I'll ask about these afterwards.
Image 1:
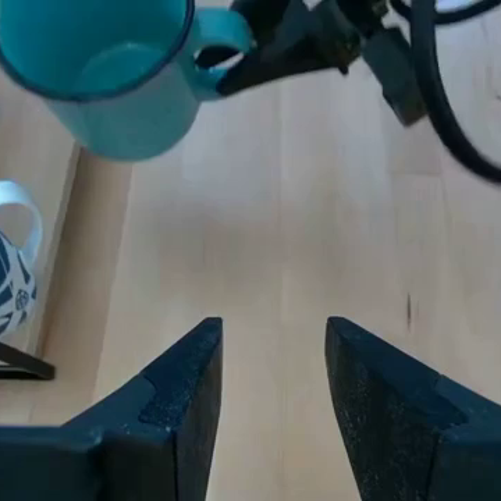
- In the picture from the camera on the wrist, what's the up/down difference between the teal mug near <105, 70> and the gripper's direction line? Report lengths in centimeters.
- 6.8 cm up
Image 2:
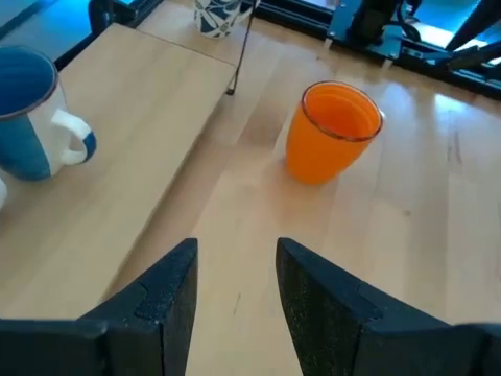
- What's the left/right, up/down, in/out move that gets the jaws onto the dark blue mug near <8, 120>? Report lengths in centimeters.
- 15.6 cm to the left, 2.0 cm up, 15.5 cm forward
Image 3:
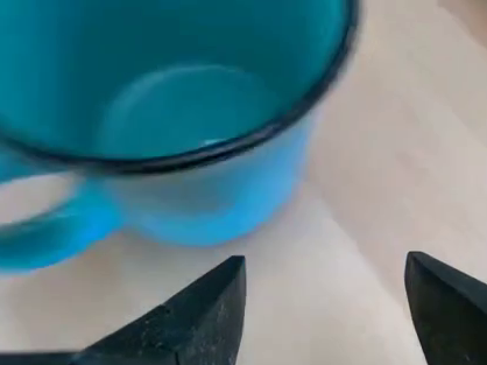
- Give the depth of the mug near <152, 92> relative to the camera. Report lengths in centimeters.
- 18.4 cm
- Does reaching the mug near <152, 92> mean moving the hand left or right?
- left
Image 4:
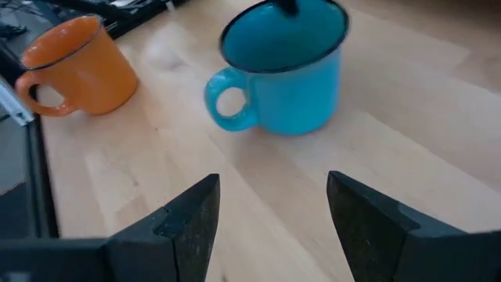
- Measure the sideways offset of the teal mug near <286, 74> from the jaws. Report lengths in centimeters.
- 1.7 cm to the right
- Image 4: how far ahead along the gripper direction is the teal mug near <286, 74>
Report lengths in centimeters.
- 10.3 cm
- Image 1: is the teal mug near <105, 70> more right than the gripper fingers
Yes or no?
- no
